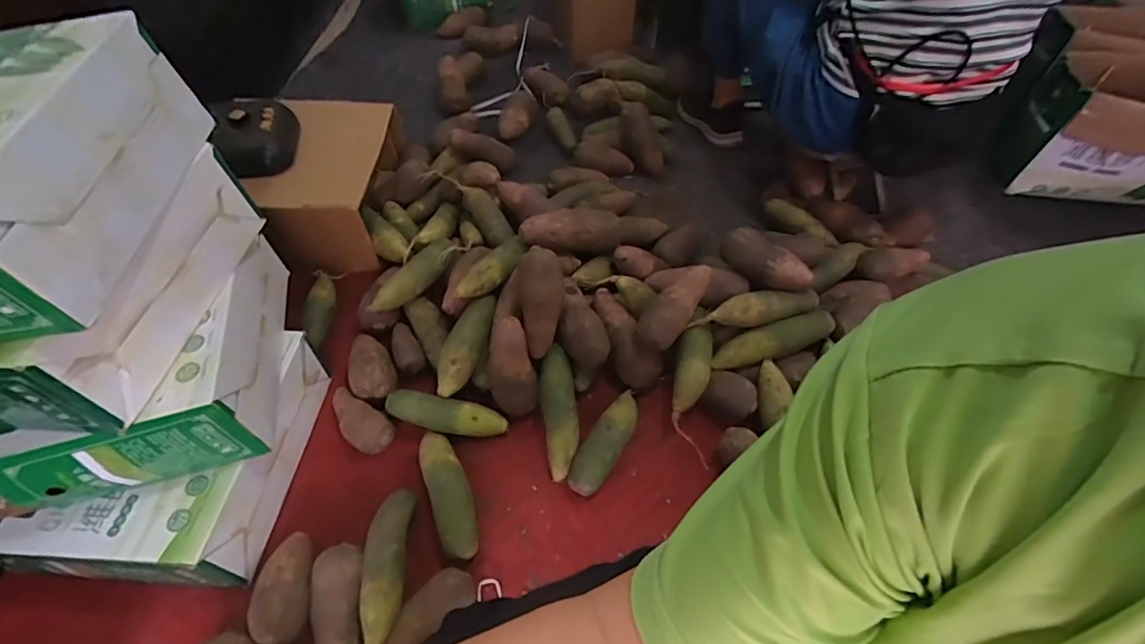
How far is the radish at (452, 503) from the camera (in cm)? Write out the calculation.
Edges: (431, 431), (467, 560)
Actual size ≈ 20.0 cm
Apparent size = sqrt((467 - 431)^2 + (560 - 431)^2) = 134 px
Focal length ≈ 530 px
Depth = focal length * actual size / apparent size = 530 * 20.0 / 134 = 79.1 cm
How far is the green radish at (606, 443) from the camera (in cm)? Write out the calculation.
Edges: (633, 394), (573, 490)
Actual size ≈ 18.1 cm
Apparent size = sqrt((633 - 573)^2 + (490 - 394)^2) = 113 px
Depth = focal length * actual size / apparent size = 530 * 18.1 / 113 = 84.9 cm
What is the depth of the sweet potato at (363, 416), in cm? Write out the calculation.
Edges: (332, 399), (392, 441)
Actual size ≈ 11.9 cm
Apparent size = sqrt((392 - 332)^2 + (441 - 399)^2) = 73 px
Depth = focal length * actual size / apparent size = 530 * 11.9 / 73 = 86.4 cm
